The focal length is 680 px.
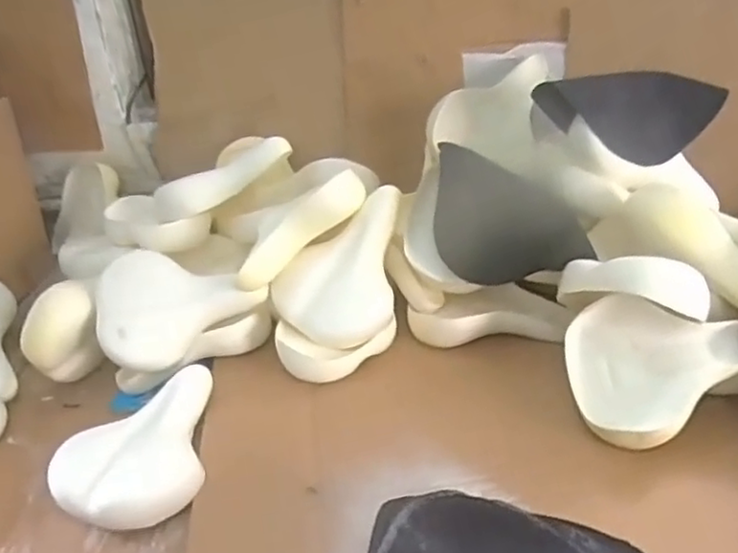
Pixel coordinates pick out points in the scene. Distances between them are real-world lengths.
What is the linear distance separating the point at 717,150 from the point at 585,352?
54.6 cm

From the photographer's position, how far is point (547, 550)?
0.598 m

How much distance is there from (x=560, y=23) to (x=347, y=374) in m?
0.715

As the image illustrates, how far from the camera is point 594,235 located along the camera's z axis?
1.062 metres

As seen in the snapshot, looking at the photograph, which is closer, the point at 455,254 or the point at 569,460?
the point at 569,460

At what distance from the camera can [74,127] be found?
146.0 centimetres

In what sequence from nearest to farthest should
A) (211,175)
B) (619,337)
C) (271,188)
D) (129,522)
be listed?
(129,522), (619,337), (211,175), (271,188)

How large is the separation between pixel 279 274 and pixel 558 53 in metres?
0.621

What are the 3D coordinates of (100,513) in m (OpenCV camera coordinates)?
(-0.316, 0.279, 0.789)

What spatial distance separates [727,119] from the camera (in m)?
1.179

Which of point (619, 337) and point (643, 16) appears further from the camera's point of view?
point (643, 16)

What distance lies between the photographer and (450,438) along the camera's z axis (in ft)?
2.863

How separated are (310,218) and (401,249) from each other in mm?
153

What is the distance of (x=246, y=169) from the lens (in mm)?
1129

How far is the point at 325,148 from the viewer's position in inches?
53.50

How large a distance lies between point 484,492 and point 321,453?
22.2cm

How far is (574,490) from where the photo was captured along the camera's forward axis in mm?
775

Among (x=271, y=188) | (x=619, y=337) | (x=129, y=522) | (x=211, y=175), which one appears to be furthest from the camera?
(x=271, y=188)

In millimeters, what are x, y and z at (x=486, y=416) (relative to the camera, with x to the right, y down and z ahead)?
(154, 184, 892)

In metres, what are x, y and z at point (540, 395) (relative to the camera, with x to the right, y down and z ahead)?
(0.224, 0.156, 0.893)

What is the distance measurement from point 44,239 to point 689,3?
1.293 meters

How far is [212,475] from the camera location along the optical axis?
2.825 feet

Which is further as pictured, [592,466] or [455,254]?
[455,254]
